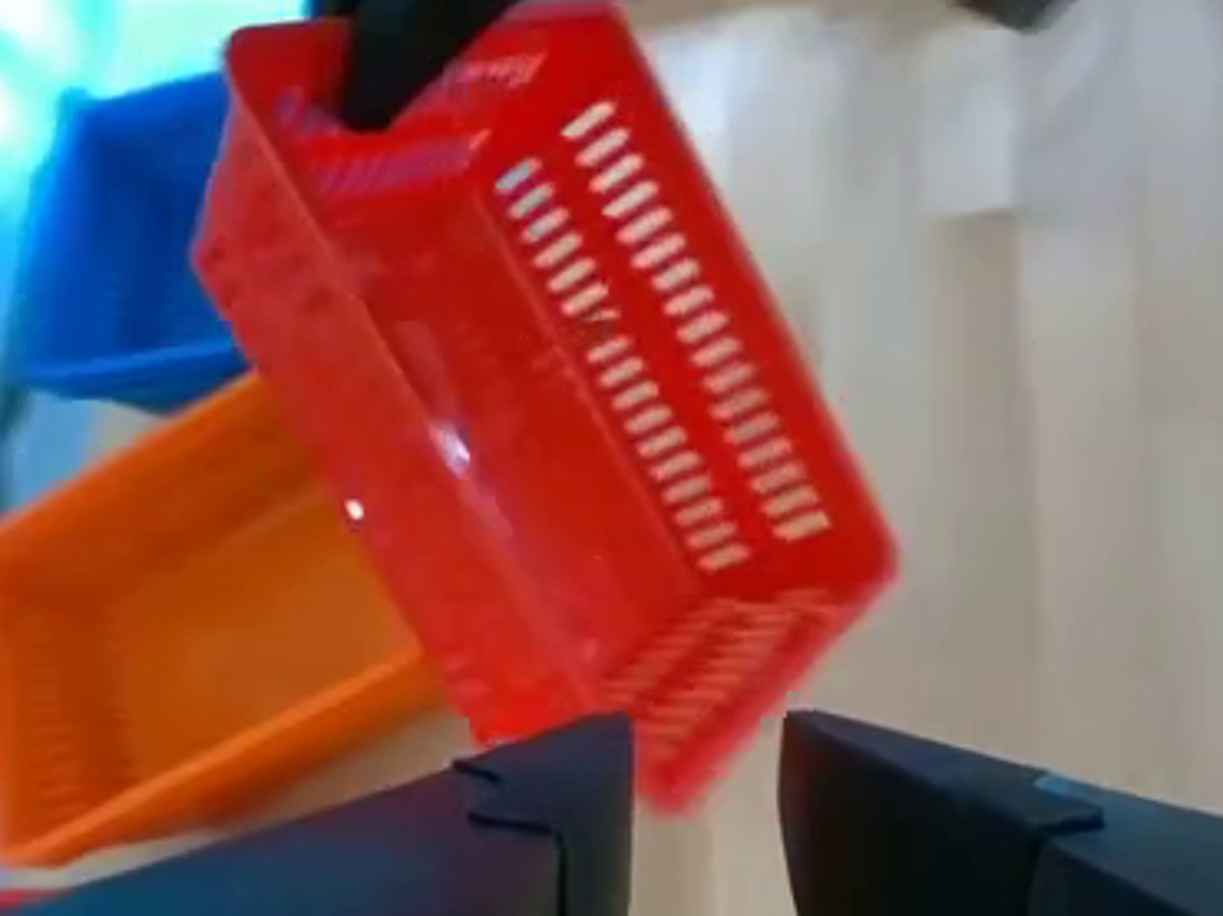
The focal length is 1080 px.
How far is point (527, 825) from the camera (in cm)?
7.2
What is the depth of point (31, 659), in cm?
36.0
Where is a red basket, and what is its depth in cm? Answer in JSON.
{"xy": [487, 292], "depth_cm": 27.7}
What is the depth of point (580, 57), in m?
0.259
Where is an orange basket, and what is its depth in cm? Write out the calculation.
Location: (186, 643)
Edge pixels: (59, 490), (241, 809)
Apparent size = sqrt((241 - 59)^2 + (809 - 490)^2) = 367 px
Physical size: about 12.2 cm
Distance = focal length * physical size / apparent size = 1080 * 12.2 / 367 = 35.9 cm
